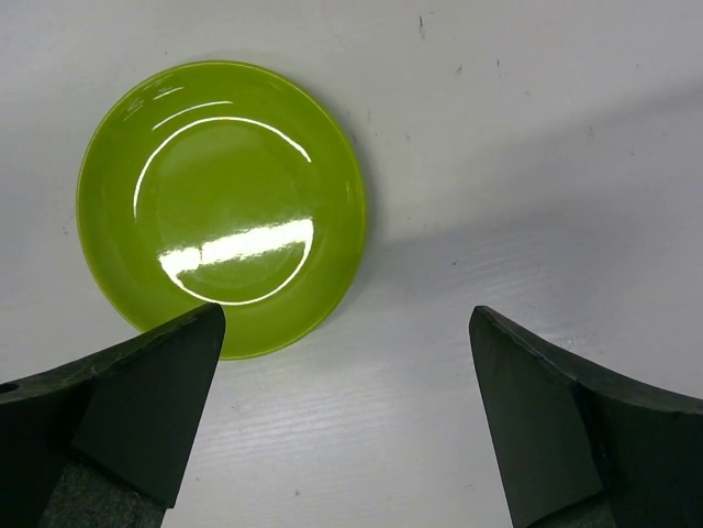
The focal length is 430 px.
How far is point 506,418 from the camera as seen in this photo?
0.366 ft

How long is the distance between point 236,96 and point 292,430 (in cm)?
18.5

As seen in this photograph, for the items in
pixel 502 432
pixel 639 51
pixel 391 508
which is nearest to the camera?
pixel 502 432

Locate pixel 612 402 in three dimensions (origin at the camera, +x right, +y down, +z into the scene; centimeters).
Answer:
(4.1, 2.2, 6.9)

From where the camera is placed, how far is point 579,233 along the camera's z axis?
22.4 centimetres

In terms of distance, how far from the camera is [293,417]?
9.67 inches

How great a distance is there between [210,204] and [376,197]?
89 mm

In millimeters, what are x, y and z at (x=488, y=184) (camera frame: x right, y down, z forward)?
(68, -44, 224)

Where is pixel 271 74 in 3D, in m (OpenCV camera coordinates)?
(-0.042, -0.095, 0.208)

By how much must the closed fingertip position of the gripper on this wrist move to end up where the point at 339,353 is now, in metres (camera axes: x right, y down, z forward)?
(-0.004, 0.028, 0.090)

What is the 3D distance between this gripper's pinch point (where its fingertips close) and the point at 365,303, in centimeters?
8.6

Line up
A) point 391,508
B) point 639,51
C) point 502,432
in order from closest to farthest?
point 502,432
point 639,51
point 391,508

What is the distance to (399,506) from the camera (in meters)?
0.249

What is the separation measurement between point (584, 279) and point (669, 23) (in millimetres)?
135

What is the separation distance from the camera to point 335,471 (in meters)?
0.248

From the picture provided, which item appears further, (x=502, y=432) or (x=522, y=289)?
(x=522, y=289)

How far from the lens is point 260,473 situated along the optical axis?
251mm

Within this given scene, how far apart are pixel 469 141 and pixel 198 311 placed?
6.31 inches

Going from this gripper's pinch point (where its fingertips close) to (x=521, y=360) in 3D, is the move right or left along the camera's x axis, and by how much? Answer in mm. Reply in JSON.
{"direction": "right", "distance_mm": 44}

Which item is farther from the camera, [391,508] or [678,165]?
[391,508]

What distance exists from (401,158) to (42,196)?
202 mm

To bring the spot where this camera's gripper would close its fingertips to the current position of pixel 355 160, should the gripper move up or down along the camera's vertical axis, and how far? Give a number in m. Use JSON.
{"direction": "up", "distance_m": 0.073}

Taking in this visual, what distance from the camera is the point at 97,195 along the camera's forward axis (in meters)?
0.225

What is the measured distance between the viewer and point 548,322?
0.755 ft

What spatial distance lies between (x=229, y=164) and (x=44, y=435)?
0.179m

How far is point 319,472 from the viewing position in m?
0.248
